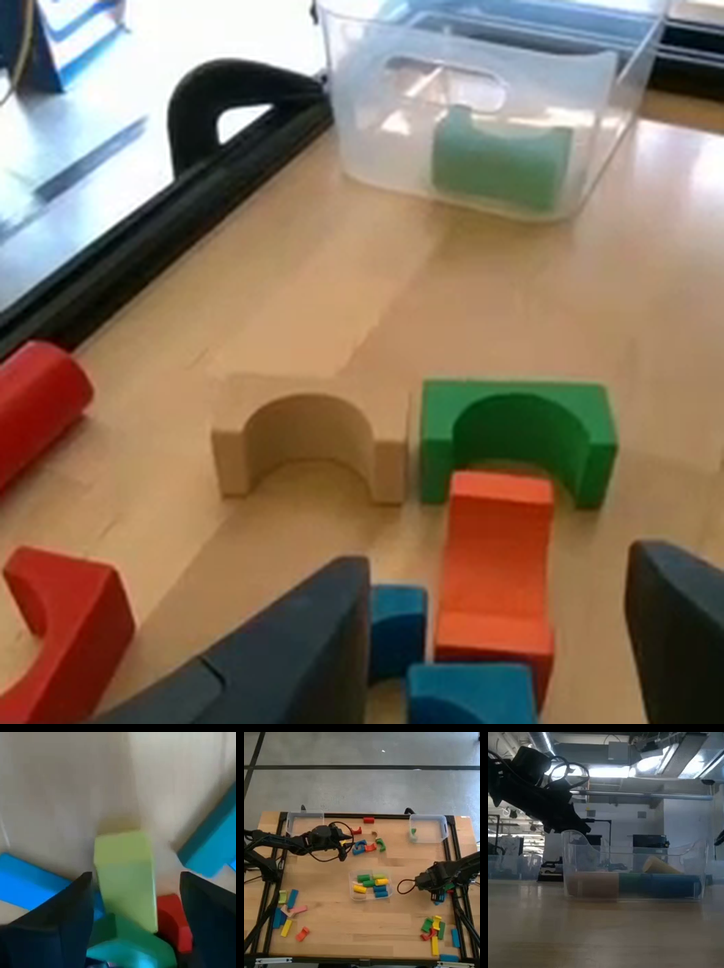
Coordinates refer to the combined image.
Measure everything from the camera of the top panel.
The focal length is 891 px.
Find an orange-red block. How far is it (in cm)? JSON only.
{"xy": [494, 577], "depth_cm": 25.0}
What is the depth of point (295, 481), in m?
0.300
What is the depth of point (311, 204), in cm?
42.8
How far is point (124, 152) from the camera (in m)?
2.340
